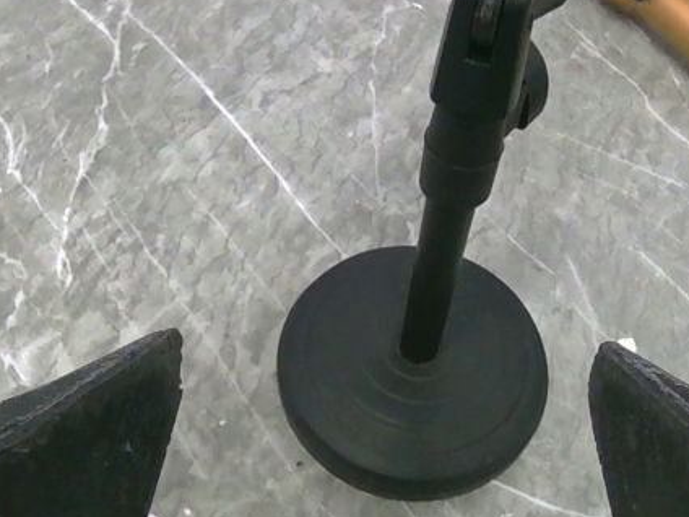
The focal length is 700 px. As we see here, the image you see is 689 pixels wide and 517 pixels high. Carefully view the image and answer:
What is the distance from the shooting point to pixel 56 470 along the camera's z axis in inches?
3.98

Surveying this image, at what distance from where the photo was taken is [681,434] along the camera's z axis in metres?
0.094

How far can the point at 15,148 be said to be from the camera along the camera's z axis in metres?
0.367

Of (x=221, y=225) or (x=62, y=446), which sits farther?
(x=221, y=225)

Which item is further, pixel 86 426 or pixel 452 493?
pixel 452 493

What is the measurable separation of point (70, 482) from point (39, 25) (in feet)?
1.259

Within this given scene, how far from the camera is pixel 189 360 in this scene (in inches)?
11.90

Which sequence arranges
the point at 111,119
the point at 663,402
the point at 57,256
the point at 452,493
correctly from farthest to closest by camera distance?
the point at 111,119
the point at 57,256
the point at 452,493
the point at 663,402

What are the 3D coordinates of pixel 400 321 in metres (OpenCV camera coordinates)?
(0.025, 0.027, 0.298)

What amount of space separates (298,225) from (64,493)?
249 mm

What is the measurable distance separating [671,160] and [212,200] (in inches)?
10.11

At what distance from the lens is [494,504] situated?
0.888 ft

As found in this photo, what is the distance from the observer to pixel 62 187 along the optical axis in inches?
13.90

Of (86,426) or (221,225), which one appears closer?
(86,426)

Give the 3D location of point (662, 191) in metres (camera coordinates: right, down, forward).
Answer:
(0.176, -0.037, 0.374)

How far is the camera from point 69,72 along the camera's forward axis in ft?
1.318

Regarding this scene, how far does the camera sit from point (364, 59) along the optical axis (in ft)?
1.390

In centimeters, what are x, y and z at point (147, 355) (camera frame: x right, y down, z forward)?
(-3.6, 1.8, 13.4)

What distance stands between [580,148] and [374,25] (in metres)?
0.153

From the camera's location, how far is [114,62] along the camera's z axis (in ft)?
1.341

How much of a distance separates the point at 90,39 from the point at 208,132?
4.01 inches

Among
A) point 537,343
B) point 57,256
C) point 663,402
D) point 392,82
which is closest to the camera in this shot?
point 663,402

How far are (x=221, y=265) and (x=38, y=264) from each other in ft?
0.264
